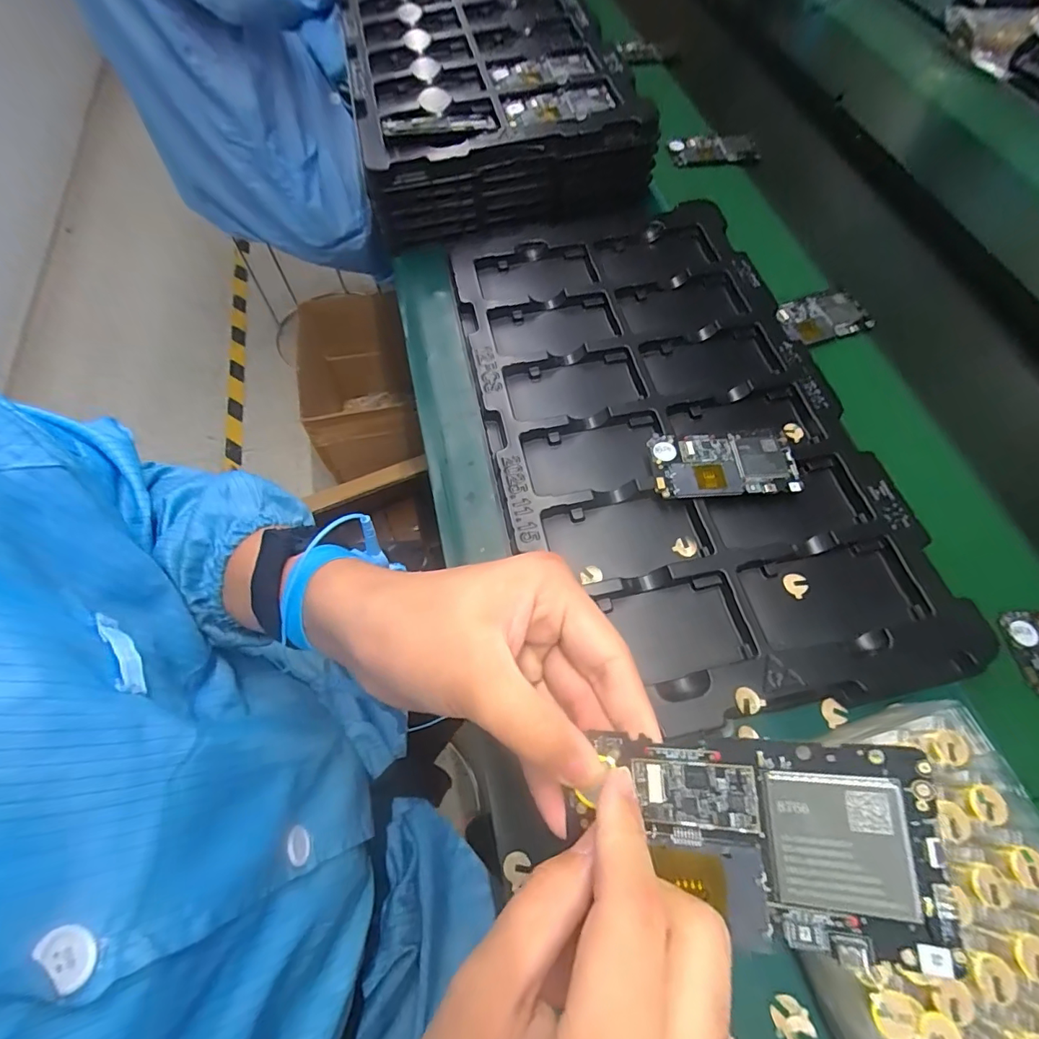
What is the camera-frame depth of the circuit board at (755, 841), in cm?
17.9
